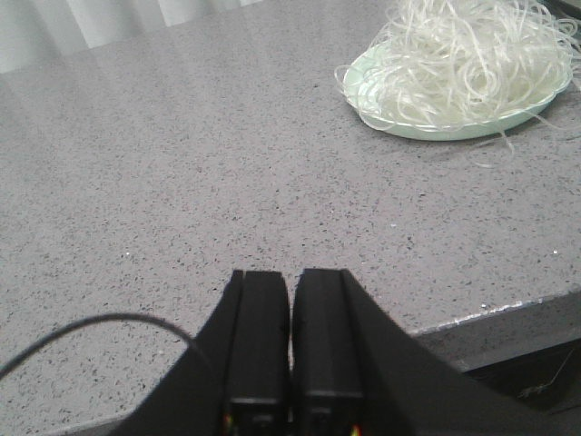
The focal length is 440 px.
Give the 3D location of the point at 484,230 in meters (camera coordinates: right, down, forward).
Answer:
(0.123, 0.021, 0.285)

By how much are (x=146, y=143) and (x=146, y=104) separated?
9.5cm

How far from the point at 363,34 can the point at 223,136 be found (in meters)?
0.248

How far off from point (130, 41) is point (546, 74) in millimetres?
641

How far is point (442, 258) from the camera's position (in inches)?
10.82

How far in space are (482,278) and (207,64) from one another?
47.0 cm

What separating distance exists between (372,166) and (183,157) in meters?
0.185

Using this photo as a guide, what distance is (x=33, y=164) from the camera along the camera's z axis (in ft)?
1.591

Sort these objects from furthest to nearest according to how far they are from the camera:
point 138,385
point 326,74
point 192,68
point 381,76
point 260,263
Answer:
1. point 192,68
2. point 326,74
3. point 381,76
4. point 260,263
5. point 138,385

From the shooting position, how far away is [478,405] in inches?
2.46

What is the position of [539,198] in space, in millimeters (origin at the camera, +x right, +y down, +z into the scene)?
(163, 0, 295)

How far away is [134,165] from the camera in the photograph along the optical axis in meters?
0.439

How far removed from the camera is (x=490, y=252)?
0.888ft

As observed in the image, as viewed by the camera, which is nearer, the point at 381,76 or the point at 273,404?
the point at 273,404

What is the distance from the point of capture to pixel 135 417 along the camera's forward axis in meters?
0.063

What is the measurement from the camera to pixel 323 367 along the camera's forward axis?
82 millimetres

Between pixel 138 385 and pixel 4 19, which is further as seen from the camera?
pixel 4 19

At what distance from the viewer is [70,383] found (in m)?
0.263

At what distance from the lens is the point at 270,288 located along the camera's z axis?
105 mm

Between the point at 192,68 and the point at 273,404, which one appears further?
the point at 192,68

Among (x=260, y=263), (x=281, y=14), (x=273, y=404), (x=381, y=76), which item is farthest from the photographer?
(x=281, y=14)

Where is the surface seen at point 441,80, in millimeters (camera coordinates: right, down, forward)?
(115, -90, 343)

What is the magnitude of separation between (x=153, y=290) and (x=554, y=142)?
309mm
